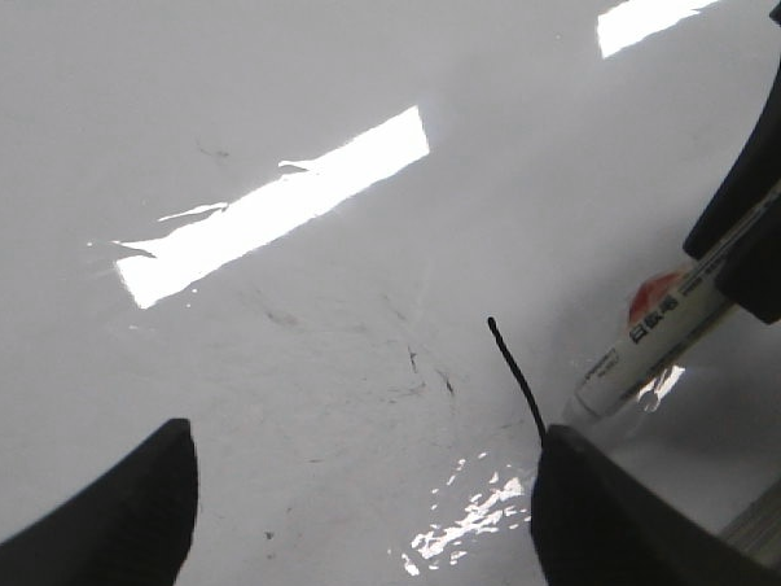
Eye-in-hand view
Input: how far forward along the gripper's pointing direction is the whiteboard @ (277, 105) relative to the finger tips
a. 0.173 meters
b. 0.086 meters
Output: a
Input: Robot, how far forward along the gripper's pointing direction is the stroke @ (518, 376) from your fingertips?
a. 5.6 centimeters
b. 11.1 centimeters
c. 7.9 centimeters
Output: b
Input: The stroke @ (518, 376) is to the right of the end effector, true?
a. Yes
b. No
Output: a
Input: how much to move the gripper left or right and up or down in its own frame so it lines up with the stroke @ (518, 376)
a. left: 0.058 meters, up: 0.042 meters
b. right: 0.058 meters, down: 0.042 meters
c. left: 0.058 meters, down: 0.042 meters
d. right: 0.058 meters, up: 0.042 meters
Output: b
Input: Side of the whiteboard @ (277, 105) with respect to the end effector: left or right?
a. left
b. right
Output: a
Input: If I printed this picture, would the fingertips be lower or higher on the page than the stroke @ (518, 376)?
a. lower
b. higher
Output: a
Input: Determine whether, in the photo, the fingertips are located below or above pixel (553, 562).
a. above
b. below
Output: a
